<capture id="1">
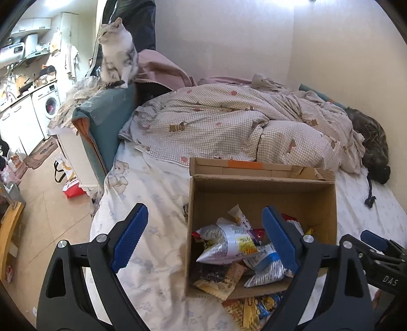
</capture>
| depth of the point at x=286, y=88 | 108.4 cm. |
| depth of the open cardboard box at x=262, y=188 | 27.0 cm. |
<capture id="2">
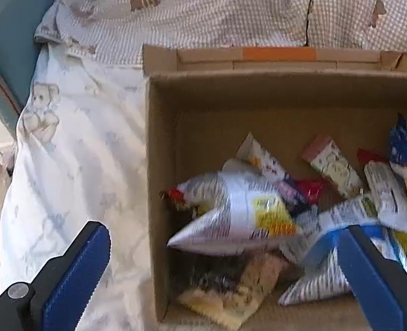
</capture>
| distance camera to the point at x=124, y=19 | 54.2 cm. |
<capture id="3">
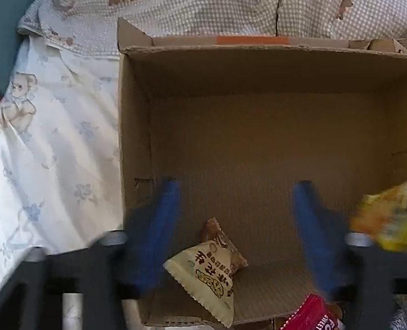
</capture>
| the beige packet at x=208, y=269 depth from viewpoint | 18.7 cm. |
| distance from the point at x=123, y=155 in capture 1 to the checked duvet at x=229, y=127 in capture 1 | 37.3 cm. |
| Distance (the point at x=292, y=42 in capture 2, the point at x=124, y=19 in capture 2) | 32.6 cm. |
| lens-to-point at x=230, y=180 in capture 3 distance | 26.3 cm. |
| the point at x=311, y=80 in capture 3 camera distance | 22.8 cm. |
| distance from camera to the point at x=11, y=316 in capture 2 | 6.0 cm. |
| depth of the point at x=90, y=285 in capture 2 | 9.4 cm. |
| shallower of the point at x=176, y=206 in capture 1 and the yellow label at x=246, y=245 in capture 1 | The yellow label at x=246, y=245 in capture 1. |
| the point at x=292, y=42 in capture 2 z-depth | 45.8 cm. |
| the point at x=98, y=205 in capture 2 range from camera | 34.6 cm. |
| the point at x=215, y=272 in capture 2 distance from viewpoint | 23.6 cm. |
